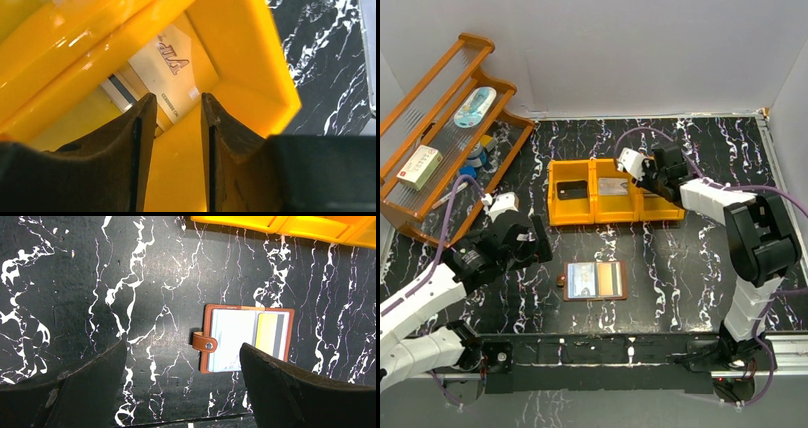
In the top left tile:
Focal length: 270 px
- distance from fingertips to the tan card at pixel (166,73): 5 cm
